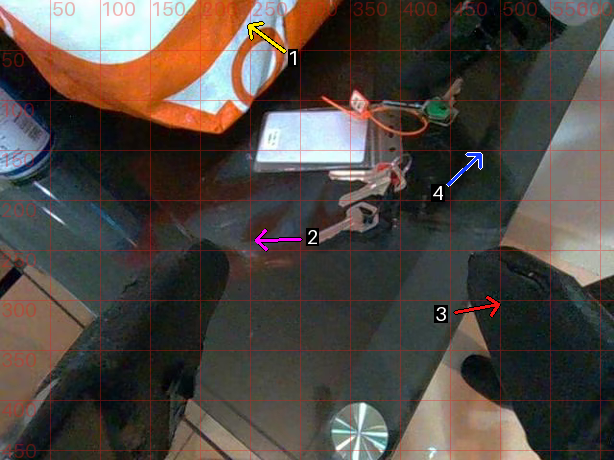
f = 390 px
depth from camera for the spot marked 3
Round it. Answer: 0.09 m
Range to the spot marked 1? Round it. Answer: 0.27 m
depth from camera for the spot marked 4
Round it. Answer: 0.27 m
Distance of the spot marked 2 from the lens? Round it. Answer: 0.26 m
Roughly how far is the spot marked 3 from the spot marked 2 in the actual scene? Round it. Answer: 0.19 m
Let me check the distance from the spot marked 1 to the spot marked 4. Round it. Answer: 0.19 m
